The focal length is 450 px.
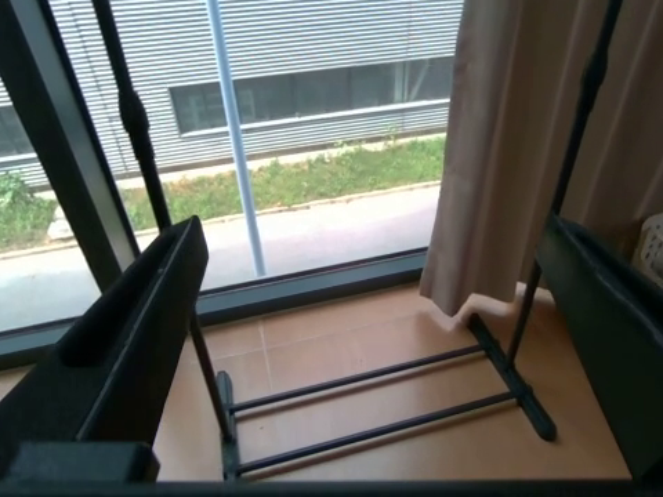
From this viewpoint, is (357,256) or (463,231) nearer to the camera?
(463,231)

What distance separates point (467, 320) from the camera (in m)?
1.418

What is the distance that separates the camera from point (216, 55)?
116.0cm

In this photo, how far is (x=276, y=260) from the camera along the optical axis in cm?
151.6

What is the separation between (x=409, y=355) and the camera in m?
1.333

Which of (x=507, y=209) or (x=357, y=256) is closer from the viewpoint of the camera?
(x=507, y=209)

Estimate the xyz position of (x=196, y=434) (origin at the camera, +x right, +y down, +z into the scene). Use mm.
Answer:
(-342, 473, 1150)

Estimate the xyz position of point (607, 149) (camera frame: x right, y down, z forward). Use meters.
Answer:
(0.686, -0.246, 1.102)

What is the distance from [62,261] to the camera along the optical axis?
1307 mm

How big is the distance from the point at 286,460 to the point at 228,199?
2.460 ft

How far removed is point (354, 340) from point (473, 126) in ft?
2.342

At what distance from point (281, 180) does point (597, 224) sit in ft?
3.096

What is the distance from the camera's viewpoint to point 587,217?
121.1cm

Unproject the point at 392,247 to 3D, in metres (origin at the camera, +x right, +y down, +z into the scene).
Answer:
(0.218, -0.003, 1.598)

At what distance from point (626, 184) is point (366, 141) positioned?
737 millimetres

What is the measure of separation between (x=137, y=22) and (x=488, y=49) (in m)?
0.811

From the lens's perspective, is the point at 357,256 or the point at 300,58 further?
the point at 357,256

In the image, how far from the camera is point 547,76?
1009 millimetres

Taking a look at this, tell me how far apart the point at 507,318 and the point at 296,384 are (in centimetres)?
69.3

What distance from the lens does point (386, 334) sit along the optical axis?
55.21 inches

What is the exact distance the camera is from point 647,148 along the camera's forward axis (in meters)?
1.159
